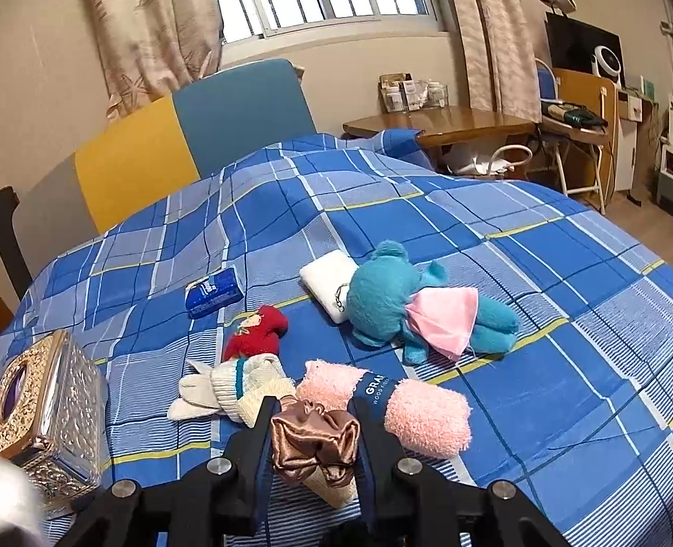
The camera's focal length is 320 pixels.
<question>Taking 4.4 inches as the threshold, is the rolled pink towel at (429,414) beyond it from the camera?</question>
<answer>Yes</answer>
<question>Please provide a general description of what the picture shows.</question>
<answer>A black gripper is positioned over a bed with a blue checked cover, on which soft toys and several small household items are lying, with a window and furniture in the background.</answer>
<question>What depth would a depth sensor at the camera report for the point at (227,388)? Answer in inches.</question>
<answer>About 8.6 inches</answer>
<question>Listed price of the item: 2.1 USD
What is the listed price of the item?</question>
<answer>2.1 USD</answer>
<question>I'd like to know how much farther the bed at (552,332) is than the bronze satin scrunchie at (314,442) from where the camera is. Answer in inches.</question>
<answer>About 5.9 inches</answer>
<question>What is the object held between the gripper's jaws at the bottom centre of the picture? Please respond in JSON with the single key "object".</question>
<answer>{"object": "satin scrunchie"}</answer>
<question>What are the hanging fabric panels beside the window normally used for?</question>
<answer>Covering the window</answer>
